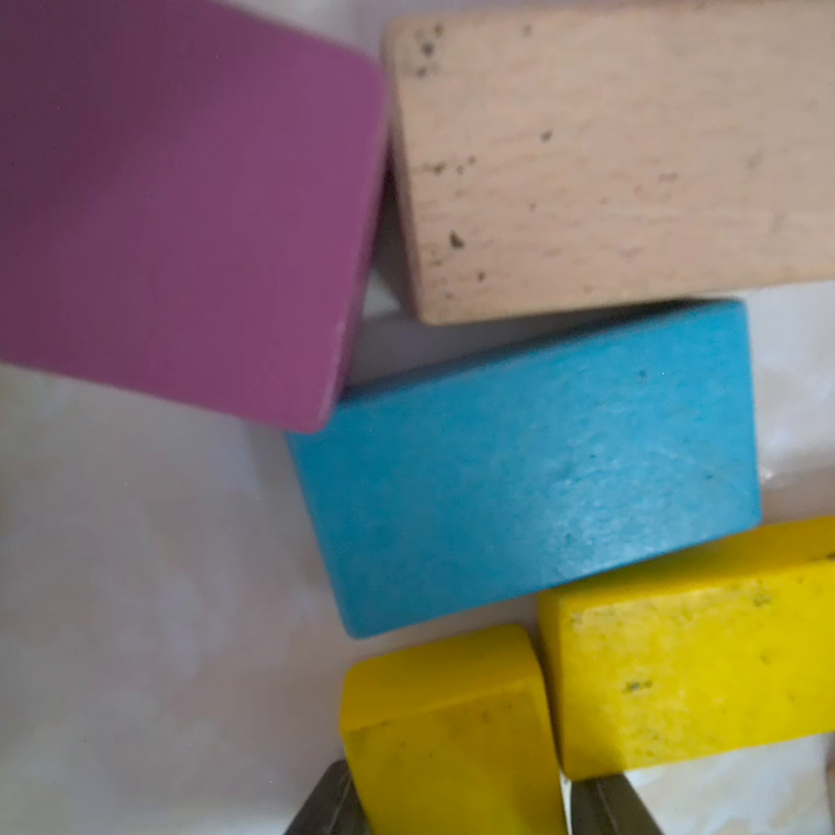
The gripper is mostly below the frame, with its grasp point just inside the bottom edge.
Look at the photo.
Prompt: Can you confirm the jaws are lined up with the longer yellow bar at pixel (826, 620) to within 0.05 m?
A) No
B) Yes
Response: A)

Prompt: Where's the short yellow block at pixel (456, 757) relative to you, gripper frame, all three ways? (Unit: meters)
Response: Left by 0.001 m, up by 0.019 m, back by 0.008 m.

